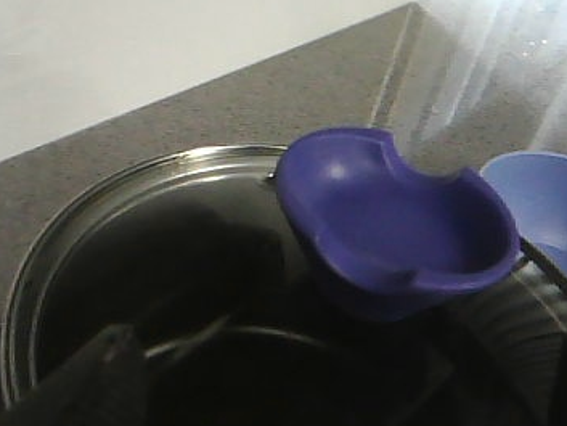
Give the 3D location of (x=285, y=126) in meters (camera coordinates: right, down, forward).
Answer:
(0.001, -0.062, 0.563)

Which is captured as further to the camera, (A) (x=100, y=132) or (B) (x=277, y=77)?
(B) (x=277, y=77)

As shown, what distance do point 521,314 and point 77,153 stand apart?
1.067 feet

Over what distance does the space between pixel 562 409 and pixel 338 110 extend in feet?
1.647

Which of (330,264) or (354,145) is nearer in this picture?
(330,264)

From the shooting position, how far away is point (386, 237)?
7.77 inches

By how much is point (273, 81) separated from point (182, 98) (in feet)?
0.276

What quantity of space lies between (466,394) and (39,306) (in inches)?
4.24

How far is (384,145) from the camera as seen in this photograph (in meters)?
0.211

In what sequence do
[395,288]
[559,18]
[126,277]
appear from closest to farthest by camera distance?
[395,288] < [126,277] < [559,18]

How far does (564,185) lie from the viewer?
19.02 inches

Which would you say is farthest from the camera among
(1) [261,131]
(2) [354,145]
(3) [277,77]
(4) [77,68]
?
(3) [277,77]

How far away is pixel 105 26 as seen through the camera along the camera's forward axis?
0.471 m

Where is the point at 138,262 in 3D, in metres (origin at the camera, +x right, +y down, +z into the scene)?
(-0.041, 0.014, 0.233)

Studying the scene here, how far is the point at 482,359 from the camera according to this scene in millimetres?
205

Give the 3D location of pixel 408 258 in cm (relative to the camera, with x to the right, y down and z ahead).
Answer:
(3.1, 1.1, 19.3)

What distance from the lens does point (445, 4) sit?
83.5 cm

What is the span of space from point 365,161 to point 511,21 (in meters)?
0.700

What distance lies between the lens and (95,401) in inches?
3.71

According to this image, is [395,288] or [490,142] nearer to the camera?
[395,288]

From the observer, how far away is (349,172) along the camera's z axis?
0.207 meters

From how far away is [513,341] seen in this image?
0.701ft

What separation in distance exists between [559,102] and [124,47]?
417mm
